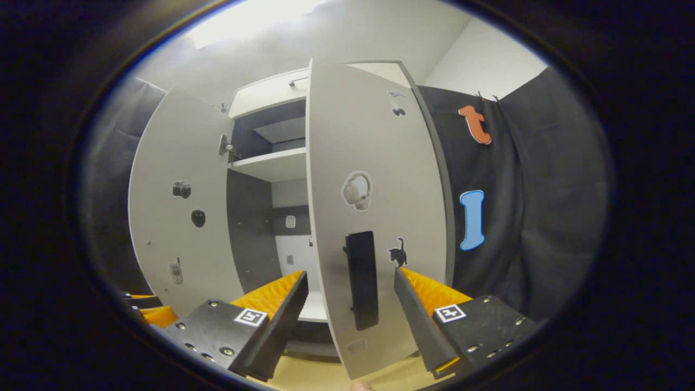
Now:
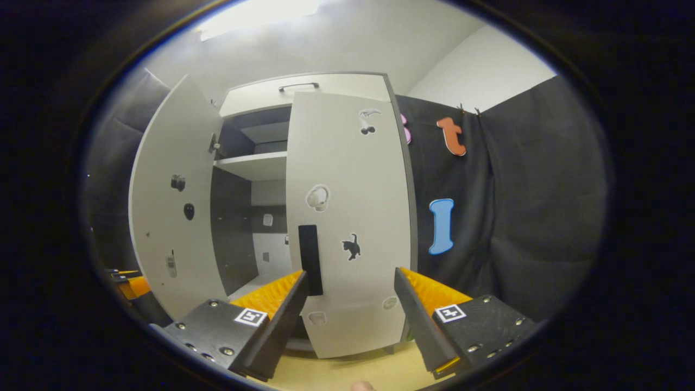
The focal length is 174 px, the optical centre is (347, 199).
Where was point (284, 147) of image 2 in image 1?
[303, 144]
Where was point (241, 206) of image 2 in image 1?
[262, 209]
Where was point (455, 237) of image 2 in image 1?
[486, 230]
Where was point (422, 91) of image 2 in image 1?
[438, 80]
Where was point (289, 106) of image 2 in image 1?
[303, 100]
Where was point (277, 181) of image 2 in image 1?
[298, 180]
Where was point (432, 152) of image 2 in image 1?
[457, 142]
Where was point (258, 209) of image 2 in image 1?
[279, 211]
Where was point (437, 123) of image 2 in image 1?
[459, 111]
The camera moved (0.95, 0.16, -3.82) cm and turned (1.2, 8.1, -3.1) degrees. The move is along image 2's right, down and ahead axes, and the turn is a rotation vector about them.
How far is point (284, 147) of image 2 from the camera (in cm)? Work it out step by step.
Same point in image 1: (303, 144)
Lens distortion: too large to triangulate
Depth by eye: about 63.0 cm
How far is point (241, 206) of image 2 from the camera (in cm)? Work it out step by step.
Same point in image 1: (262, 209)
Lens distortion: too large to triangulate
Depth by eye: about 49.1 cm
